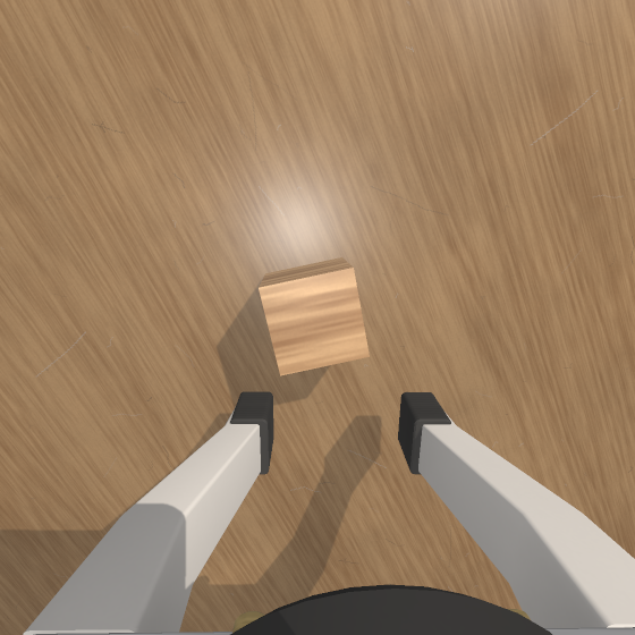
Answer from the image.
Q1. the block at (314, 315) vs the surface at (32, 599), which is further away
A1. the surface at (32, 599)

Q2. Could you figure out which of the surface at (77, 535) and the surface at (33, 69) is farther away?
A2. the surface at (77, 535)

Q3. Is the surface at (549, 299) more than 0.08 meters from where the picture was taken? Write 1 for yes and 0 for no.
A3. 1

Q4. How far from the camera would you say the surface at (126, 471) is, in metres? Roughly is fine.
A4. about 0.16 meters

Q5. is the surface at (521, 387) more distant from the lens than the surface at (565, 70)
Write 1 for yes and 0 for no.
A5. 1

